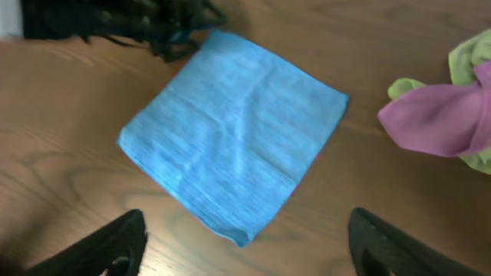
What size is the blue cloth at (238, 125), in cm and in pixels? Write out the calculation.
Real span ~ 30.3 cm
Edges: (176, 198), (291, 65)
Span in the image = sqrt((291 - 176)**2 + (198 - 65)**2) = 176 px
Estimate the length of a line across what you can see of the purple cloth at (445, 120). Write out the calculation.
Real span ~ 10.7 cm
Edges: (433, 85), (458, 155)
Span in the image = sqrt((458 - 433)**2 + (155 - 85)**2) = 74 px
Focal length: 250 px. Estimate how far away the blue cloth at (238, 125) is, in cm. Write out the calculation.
Depth = focal length * real span / span in the image = 250 * 30.3 / 176 = 43.0 cm
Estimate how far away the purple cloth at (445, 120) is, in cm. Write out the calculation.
Depth = focal length * real span / span in the image = 250 * 10.7 / 74 = 36.1 cm
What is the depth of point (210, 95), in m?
0.45
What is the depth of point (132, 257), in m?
0.09
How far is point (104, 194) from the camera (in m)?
0.41
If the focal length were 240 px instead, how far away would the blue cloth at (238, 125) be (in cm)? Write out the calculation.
Depth = focal length * real span / span in the image = 240 * 30.3 / 176 = 41.3 cm
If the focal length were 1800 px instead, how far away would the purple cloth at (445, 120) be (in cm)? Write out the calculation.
Depth = focal length * real span / span in the image = 1800 * 10.7 / 74 = 260.3 cm
